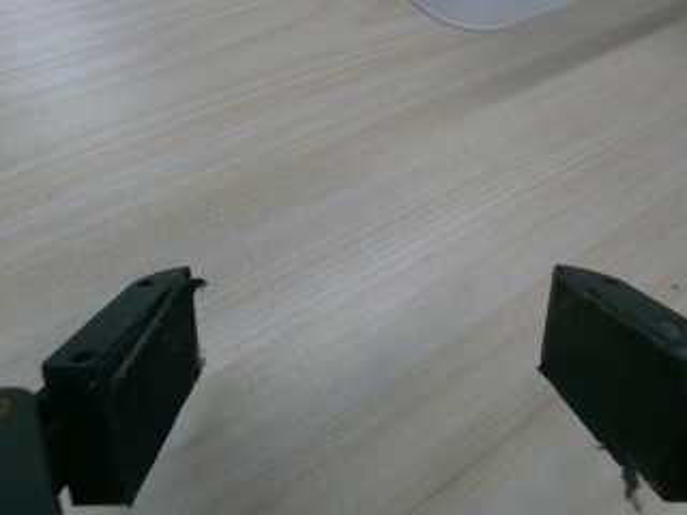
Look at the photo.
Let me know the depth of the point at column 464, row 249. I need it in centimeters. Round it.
16 cm.

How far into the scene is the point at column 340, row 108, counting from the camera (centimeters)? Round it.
18 cm.

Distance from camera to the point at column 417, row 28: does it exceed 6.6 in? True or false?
True.

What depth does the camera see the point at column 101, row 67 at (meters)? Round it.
0.18 m.

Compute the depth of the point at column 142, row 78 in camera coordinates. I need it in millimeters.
176 mm.

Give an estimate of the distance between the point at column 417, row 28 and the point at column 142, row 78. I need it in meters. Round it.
0.12 m.

